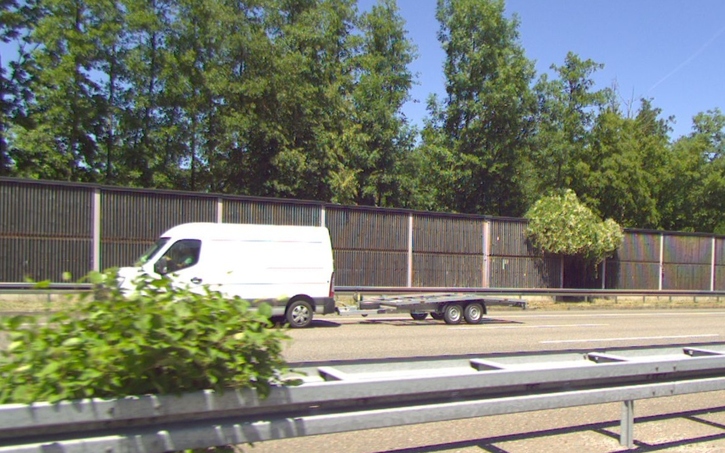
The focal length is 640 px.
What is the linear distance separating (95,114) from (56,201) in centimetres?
378

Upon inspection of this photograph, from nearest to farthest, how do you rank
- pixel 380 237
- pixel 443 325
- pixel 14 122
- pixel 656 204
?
pixel 443 325 → pixel 380 237 → pixel 14 122 → pixel 656 204

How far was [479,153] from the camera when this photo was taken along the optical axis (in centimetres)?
3055

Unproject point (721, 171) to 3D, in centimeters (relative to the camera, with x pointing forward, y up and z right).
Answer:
(3649, 312, 2107)

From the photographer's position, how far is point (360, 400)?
3910 mm

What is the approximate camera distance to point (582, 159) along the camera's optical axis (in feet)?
111

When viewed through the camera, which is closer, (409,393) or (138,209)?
(409,393)

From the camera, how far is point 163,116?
2836cm

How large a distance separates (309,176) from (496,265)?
9.45m

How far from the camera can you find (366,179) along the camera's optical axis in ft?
91.3

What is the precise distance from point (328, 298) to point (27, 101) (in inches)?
552

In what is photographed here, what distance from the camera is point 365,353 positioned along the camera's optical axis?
478cm

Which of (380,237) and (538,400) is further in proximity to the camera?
(380,237)

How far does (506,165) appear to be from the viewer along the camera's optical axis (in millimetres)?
30789

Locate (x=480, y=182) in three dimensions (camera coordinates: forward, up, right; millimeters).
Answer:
(31240, 2071, 5781)

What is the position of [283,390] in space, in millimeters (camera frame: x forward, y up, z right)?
(3619, -886, -438)

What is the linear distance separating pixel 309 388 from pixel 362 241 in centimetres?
1336

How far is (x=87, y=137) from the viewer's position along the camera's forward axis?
87.5ft

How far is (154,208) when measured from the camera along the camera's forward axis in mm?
22926

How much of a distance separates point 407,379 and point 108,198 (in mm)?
20330

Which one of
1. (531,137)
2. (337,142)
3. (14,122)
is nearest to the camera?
(14,122)

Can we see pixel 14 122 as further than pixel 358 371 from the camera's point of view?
Yes

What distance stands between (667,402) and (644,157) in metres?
33.1
